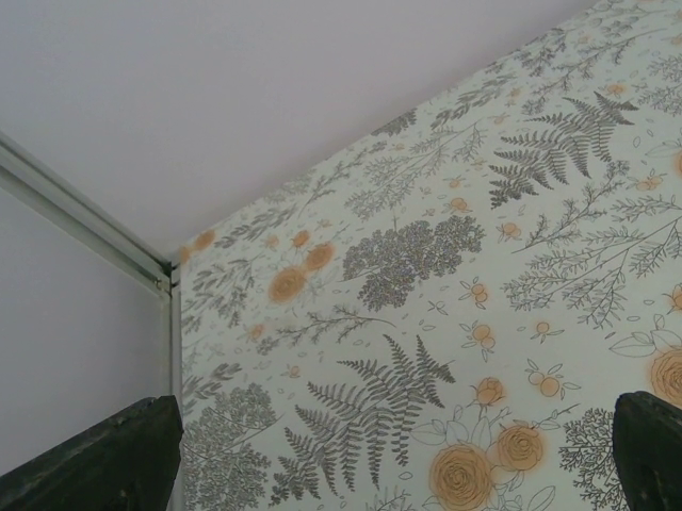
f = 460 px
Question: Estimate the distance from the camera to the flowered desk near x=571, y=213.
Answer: 34.8 centimeters

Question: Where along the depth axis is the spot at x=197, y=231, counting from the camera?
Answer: 58.4 centimeters

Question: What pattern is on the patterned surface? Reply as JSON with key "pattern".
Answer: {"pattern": "flowers, ferns and leafy sprigs"}

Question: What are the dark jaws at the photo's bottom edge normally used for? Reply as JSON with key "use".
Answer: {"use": "gripping and holding objects"}

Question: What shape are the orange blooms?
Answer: Roughly round

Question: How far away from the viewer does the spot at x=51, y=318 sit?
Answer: 43.1 centimeters

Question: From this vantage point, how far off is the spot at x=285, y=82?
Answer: 48.7 centimeters

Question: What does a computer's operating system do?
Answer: It manages the computer's hardware and lets other programs run on it.

